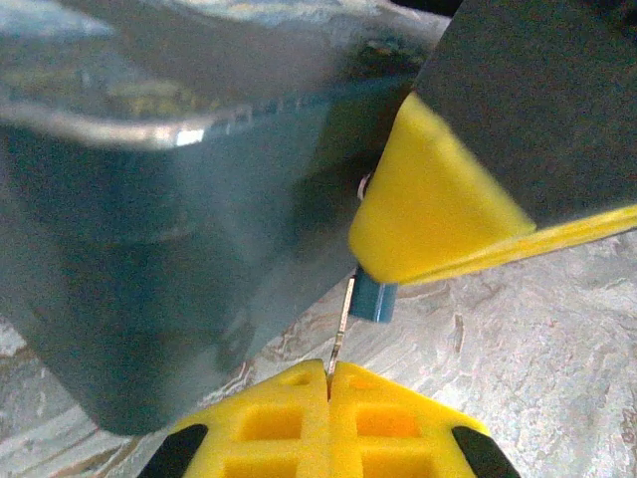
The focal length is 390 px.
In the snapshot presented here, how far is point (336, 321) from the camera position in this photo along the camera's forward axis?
173 mm

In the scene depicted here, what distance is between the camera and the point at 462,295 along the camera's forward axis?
226 mm

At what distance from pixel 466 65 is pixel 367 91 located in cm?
1.8

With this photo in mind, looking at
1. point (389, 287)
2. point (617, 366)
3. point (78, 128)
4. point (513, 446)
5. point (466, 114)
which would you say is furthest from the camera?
point (617, 366)

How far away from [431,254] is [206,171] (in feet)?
0.152

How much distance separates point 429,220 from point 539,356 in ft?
0.644

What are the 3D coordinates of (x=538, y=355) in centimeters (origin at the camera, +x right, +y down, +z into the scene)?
(12.6, 6.7, 22.6)

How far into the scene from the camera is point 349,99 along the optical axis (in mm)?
70

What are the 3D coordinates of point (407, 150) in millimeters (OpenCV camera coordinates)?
(16, -17, 75)

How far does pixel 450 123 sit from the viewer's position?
0.069m

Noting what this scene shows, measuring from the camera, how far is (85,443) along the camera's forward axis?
0.107 m

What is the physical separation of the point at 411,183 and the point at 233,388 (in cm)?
9.8

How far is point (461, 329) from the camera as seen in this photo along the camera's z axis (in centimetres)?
20.8

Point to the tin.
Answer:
(169, 249)

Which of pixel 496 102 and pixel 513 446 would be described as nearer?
pixel 496 102

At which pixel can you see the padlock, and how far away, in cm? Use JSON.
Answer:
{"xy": [376, 299], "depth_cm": 9.1}

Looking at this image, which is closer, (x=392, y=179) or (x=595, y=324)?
(x=392, y=179)

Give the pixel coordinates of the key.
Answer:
[341, 324]

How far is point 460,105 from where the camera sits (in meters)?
0.067

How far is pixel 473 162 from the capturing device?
0.068 metres
